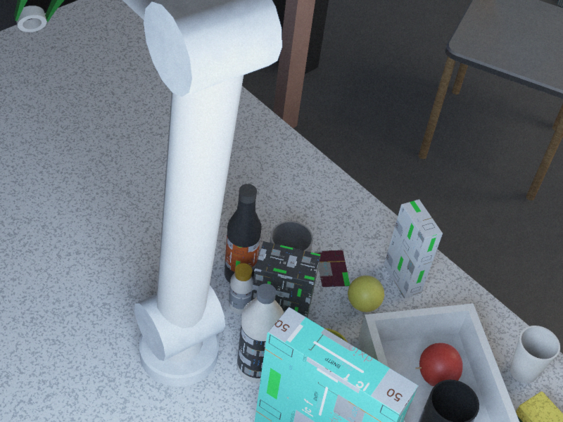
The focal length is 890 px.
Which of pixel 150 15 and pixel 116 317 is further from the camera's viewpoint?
pixel 116 317

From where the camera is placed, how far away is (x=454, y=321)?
1.59 meters

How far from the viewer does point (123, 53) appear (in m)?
2.05

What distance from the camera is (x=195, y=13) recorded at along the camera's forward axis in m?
0.91

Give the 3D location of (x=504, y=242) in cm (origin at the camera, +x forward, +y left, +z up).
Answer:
(280.9, -70.4, -9.9)

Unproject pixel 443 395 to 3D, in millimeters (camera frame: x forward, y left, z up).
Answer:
(1477, -267, -306)

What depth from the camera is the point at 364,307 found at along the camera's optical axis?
5.255 feet

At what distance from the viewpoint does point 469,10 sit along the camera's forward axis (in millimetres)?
2821

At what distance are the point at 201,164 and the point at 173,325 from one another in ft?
1.33

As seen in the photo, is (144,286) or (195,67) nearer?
(195,67)

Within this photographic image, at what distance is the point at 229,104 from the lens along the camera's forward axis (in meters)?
1.01

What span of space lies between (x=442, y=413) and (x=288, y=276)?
350 millimetres

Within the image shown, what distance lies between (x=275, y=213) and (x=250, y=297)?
0.25m

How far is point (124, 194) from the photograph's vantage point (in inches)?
69.80

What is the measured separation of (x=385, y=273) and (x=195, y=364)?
425 mm

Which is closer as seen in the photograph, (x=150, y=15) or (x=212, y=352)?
(x=150, y=15)

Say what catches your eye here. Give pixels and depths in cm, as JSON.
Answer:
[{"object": "bottle", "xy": [243, 233], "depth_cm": 154.2}, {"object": "box", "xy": [412, 248], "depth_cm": 158.3}, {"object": "card", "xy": [333, 269], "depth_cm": 169.7}]

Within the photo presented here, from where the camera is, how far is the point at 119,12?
2.15m
